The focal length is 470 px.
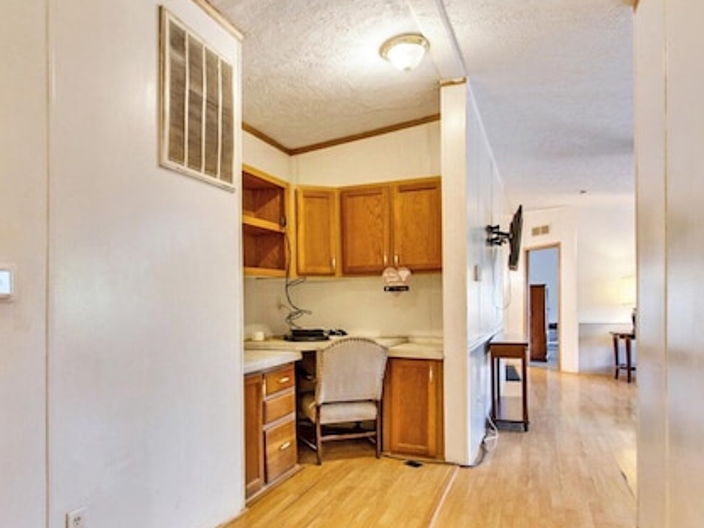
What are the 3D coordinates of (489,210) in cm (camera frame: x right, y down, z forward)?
(138, -52, 484)

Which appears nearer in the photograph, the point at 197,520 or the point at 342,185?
the point at 197,520

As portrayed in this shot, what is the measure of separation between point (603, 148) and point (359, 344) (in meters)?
3.25

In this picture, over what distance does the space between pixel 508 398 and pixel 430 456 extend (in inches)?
104

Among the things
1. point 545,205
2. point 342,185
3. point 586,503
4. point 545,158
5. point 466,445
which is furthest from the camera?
point 545,205

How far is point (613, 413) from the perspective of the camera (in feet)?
15.9

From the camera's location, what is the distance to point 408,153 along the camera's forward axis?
421 centimetres

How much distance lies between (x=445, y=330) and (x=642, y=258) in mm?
1412

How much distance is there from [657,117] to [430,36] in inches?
54.7

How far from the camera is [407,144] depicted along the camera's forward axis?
422 cm

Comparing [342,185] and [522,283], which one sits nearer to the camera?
[342,185]

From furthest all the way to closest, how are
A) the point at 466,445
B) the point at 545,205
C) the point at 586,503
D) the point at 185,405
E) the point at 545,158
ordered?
the point at 545,205, the point at 545,158, the point at 466,445, the point at 586,503, the point at 185,405

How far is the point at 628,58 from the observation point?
305 cm

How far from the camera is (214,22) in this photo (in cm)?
253

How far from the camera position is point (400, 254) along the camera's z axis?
3.85 metres

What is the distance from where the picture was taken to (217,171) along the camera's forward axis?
8.07 ft

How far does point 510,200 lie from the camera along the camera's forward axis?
7.11 meters

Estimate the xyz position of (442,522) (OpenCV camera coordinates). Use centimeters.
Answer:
(48, 137, 240)

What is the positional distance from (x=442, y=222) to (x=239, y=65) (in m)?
1.70

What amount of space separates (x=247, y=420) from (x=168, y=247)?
47.1 inches

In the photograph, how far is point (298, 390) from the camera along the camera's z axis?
144 inches

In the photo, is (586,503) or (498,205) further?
(498,205)

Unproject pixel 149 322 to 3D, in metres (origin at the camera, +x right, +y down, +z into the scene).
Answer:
(-0.87, 0.25, 1.96)
